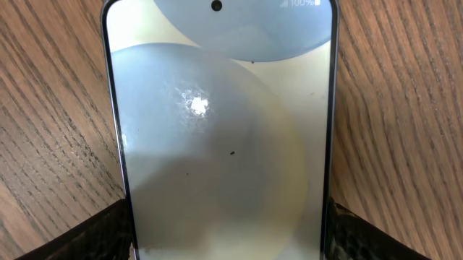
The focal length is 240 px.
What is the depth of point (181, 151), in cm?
8.1
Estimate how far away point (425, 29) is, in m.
0.086
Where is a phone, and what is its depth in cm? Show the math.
Pixel: (221, 65)
Edges: (116, 130), (331, 130)
Apparent size = 331 − 116 = 215 px
Real size ≈ 7.3 cm
Distance = focal length × real size / apparent size = 240 × 7.3 / 215 = 8.1 cm
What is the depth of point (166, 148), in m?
0.081
